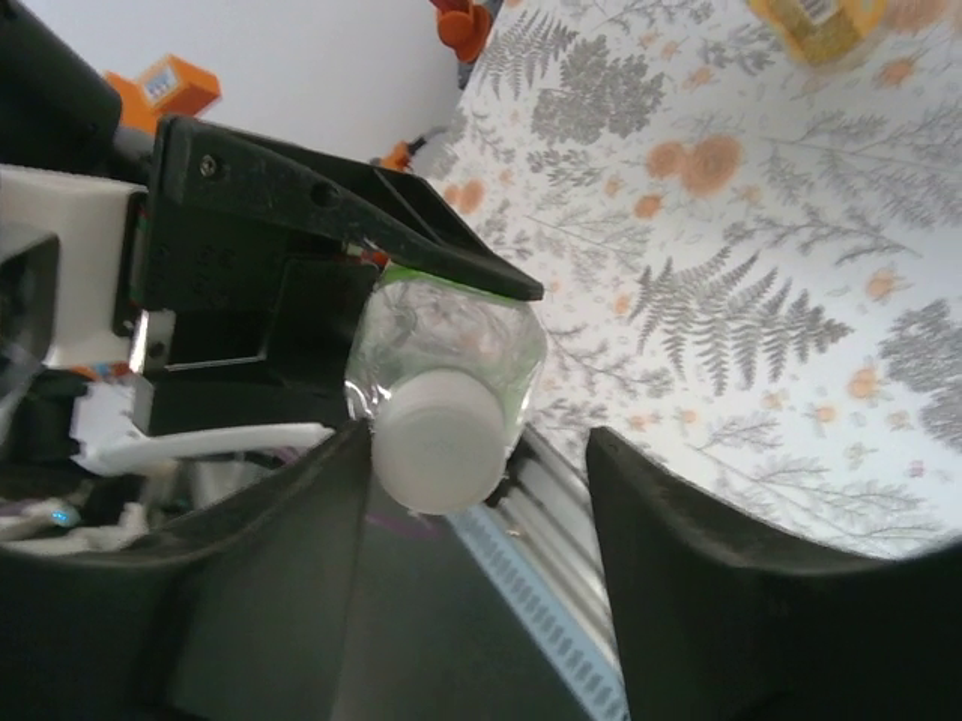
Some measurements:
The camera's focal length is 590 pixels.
The Euclidean distance from the gripper fingertips to the white cap is 0.7 inches.
The off-center distance of the yellow bottle from the gripper centerline is 8.0 inches to the right.
The fingertips would draw level with the yellow bottle after a forward move of 11.5 inches.
